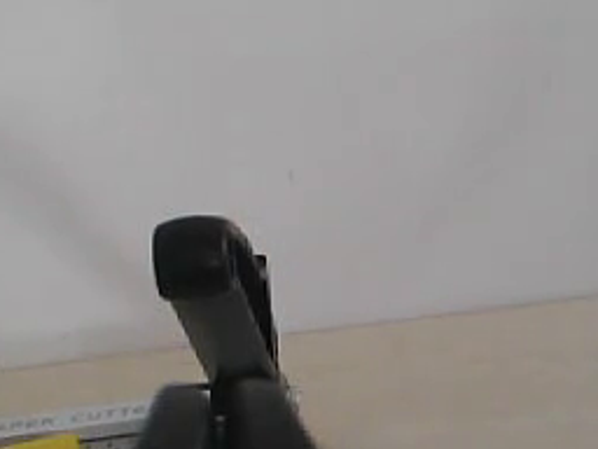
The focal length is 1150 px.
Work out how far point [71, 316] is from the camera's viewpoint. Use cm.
Measured from the camera, point [71, 316] is 69.4 centimeters away.
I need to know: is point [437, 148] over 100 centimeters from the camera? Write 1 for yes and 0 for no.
0
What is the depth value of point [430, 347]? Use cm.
The camera is separated from point [430, 347] by 65.9 centimeters.
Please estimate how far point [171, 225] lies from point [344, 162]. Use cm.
Point [344, 162] lies at a distance from point [171, 225] of about 40.8 centimeters.
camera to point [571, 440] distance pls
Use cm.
The estimated depth of point [571, 440] from the camera is 55.7 centimeters.
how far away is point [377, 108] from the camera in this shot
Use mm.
Looking through the camera, point [377, 108] is about 642 millimeters away.
